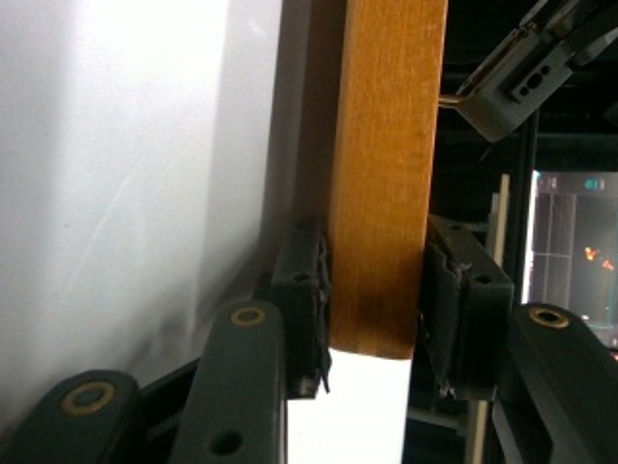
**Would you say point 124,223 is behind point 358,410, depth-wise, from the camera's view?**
No

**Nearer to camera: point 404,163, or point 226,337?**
Point 226,337

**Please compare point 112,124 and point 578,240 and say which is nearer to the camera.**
Point 112,124

